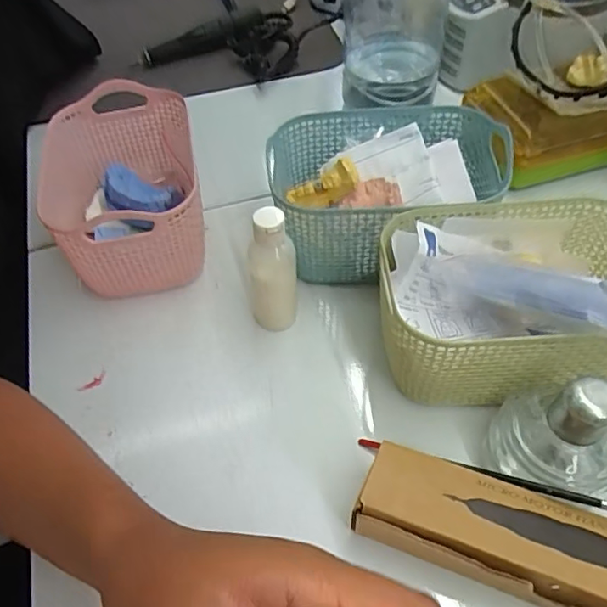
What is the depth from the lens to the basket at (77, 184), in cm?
47.4
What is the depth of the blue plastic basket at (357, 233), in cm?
44.6
